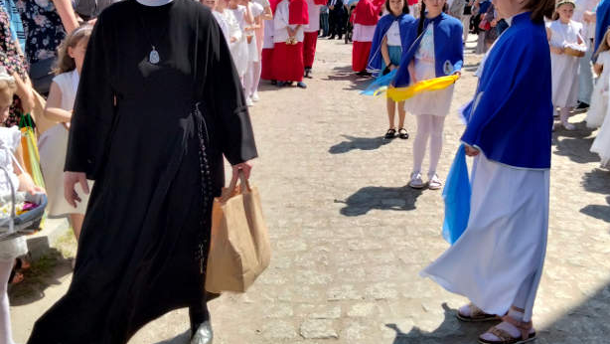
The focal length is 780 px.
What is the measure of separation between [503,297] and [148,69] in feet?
7.24

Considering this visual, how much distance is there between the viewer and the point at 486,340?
4240mm

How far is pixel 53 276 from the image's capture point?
17.2 ft

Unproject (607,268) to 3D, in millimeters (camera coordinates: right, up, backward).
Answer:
(2127, -681, -5451)

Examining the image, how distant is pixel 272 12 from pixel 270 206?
9241mm

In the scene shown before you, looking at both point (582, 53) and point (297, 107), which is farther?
point (297, 107)

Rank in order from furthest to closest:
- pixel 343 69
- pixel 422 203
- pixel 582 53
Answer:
pixel 343 69 → pixel 582 53 → pixel 422 203

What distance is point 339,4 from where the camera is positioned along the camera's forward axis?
2929 cm

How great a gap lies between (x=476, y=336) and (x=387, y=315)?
0.56m

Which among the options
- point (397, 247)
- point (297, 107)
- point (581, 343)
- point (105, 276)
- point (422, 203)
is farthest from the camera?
point (297, 107)

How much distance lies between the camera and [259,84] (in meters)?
16.3

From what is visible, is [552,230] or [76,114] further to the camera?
[552,230]

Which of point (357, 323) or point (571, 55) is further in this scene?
point (571, 55)

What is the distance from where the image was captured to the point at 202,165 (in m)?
3.72

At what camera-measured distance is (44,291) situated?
499 centimetres

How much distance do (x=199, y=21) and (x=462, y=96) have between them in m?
10.6

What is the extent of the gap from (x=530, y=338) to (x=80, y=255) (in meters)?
2.42

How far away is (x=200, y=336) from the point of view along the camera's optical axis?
4212mm

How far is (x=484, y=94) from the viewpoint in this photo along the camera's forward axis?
4.16 m

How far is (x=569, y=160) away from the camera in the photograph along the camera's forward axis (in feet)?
29.2

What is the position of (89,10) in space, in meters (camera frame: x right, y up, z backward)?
(-1.82, 1.37, -6.66)

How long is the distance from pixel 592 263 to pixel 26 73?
4.03 metres

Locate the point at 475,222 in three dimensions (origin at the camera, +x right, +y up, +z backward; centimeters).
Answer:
(94, -28, -429)
